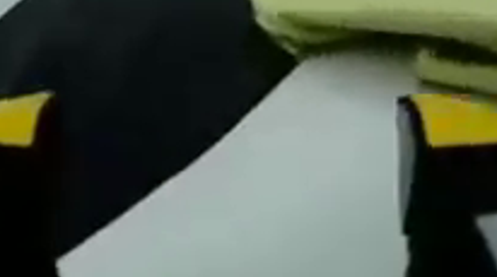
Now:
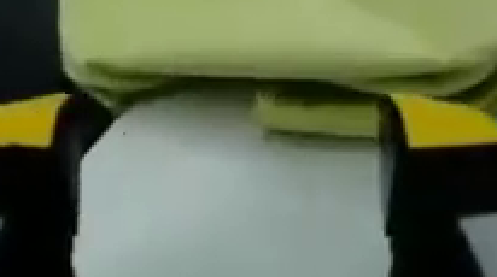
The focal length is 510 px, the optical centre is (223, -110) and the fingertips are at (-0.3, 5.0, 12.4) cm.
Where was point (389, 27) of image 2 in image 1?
out of view
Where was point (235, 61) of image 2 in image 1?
[401, 22]
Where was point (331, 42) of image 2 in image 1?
[477, 11]
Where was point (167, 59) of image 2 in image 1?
[346, 16]
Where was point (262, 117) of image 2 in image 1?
[421, 70]
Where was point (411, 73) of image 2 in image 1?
out of view
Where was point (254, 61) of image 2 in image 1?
[417, 23]
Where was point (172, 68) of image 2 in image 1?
[351, 23]
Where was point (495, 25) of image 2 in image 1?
out of view
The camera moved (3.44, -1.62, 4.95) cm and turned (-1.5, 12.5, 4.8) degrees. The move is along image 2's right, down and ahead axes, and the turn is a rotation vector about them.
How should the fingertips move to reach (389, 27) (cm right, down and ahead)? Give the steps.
Match in image 1: out of view, so can't triangulate
Depth ≈ 18.0 cm
Right of the camera ≈ 6.3 cm
Down from the camera ≈ 5.2 cm
From the fingertips = (right, down, depth) − fingertips = (6.3, 5.2, 18.0) − (-0.3, 5.0, 12.4) = (6.6, 0.2, 5.6) cm
Between the fingers? no
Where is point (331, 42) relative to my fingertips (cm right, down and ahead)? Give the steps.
Match in image 1: (477, 11)
Lens distortion: significant, but it mostly cancels in the depth
Without the rotation = (477, 11) rotated by (1.5, -12.5, -4.8) degrees = (357, -27)
Disparity in y = -27 − 42 = -69 px
Pixels from centre = -27 − (-110) = 83 px
Depth = (focal length × move down − pixels from centre × move ahead) ÷ disparity = (510 × (-1.62) − 83 × 4.95) ÷ (-69) = (-826.2 − 410.85) ÷ (-69) = -1237.05 ÷ (-69) = 17.9 cm
Right of the camera ≈ 4.0 cm
Down from the camera ≈ 5.6 cm
From the fingertips = (right, down, depth) − fingertips = (4.0, 5.6, 17.9) − (-0.3, 5.0, 12.4) = (4.3, 0.6, 5.5) cm
Between the fingers? no
